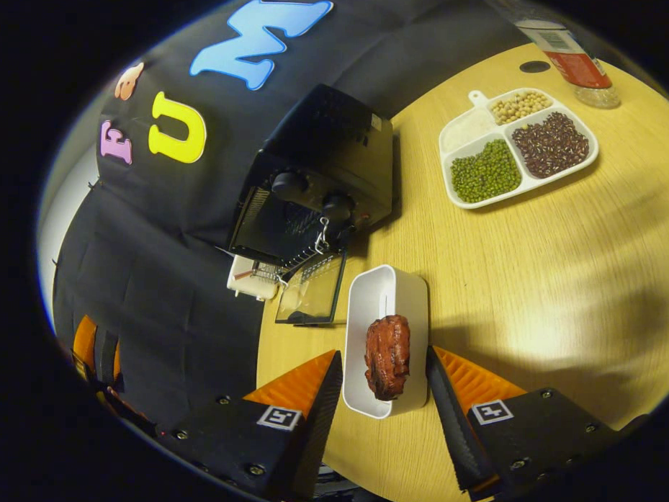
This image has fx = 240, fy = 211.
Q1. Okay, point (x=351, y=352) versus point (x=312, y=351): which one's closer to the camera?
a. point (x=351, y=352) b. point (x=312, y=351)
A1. a

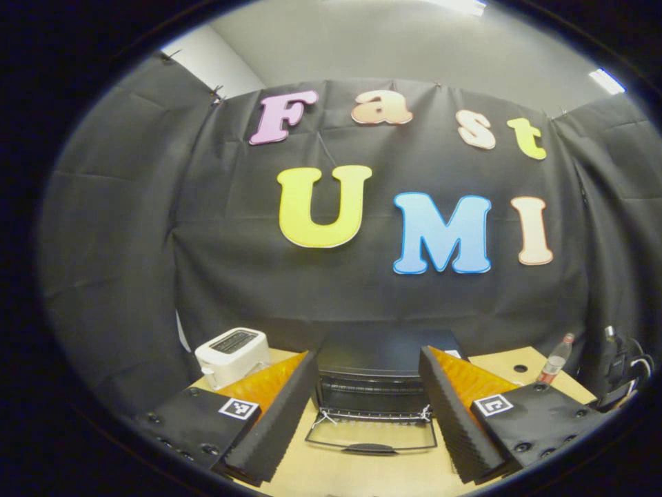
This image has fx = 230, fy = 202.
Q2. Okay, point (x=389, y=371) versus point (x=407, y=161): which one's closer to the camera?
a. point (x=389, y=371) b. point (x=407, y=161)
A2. a

